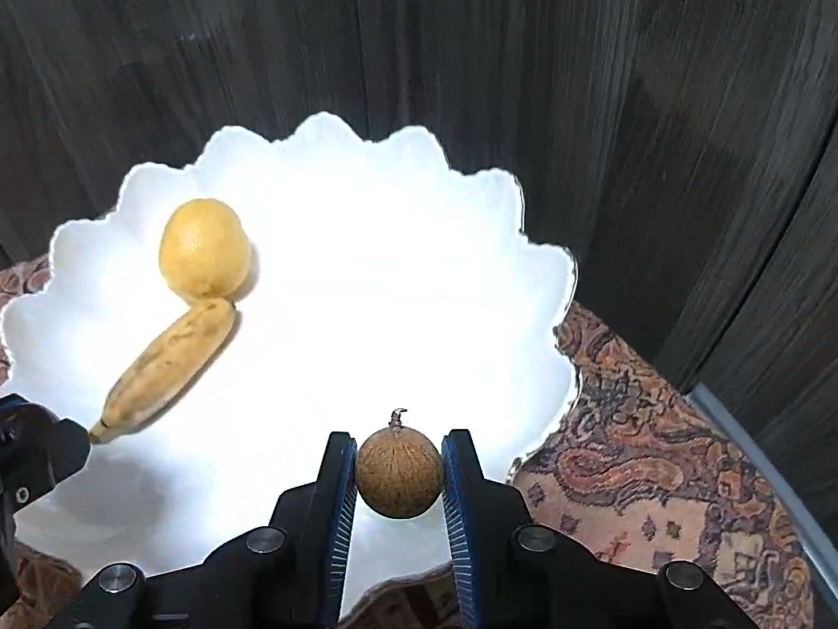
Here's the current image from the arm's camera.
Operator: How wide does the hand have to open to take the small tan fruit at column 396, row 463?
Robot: 21 millimetres, roughly.
